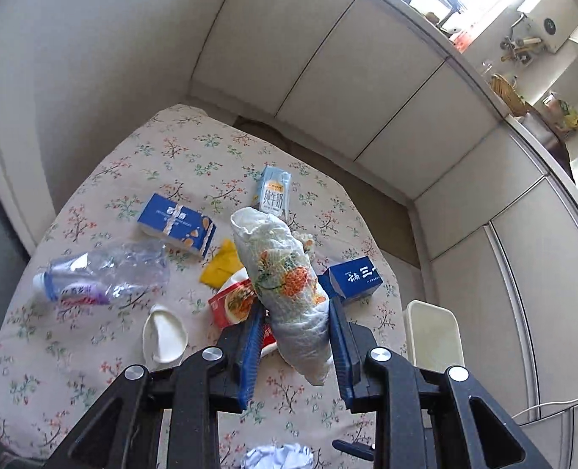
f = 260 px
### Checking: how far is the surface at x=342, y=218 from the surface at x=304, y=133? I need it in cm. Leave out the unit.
65.4

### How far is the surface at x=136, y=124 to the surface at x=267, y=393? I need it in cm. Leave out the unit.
78.1

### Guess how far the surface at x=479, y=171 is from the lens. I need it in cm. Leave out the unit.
86.4

